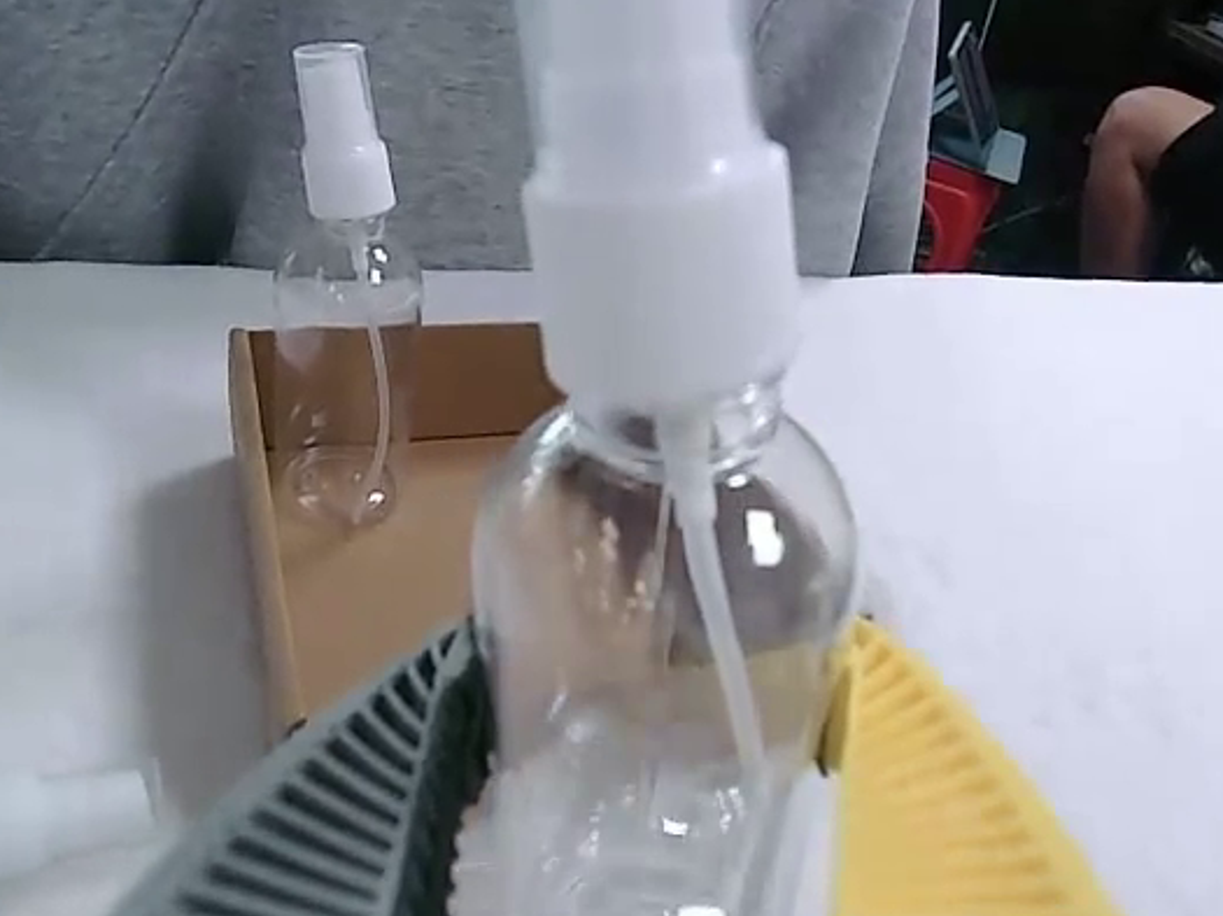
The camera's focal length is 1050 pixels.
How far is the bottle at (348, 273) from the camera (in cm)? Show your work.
Real size: about 16.2 cm
Opposite edges: (348, 43), (348, 525)
Apparent size = 525 - 43 = 482 px
Depth = focal length * real size / apparent size = 1050 * 16.2 / 482 = 35.3 cm
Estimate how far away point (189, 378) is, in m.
0.420
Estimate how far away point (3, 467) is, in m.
0.364
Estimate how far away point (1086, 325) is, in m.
0.575
